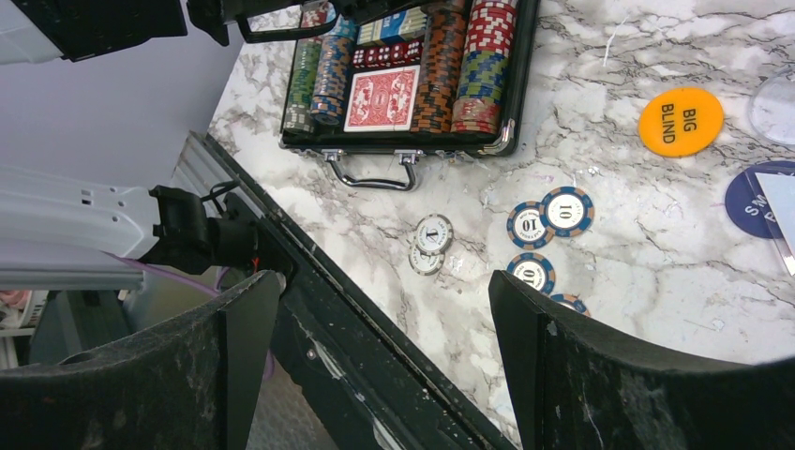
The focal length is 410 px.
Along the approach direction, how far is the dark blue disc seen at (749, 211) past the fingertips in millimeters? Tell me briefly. Around 87 millimetres to go.
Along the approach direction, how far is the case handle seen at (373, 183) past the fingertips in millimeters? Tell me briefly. Around 233 millimetres to go.
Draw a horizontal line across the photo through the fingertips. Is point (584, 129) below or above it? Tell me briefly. In the photo, point (584, 129) is above the fingertips.
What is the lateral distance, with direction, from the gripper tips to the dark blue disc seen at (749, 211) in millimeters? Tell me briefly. Approximately 223 millimetres to the right.
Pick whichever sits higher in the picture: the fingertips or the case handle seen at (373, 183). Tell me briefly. In the picture, the case handle seen at (373, 183) appears higher than the fingertips.
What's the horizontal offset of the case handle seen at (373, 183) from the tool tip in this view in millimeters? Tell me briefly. Maybe 22 millimetres to the left.
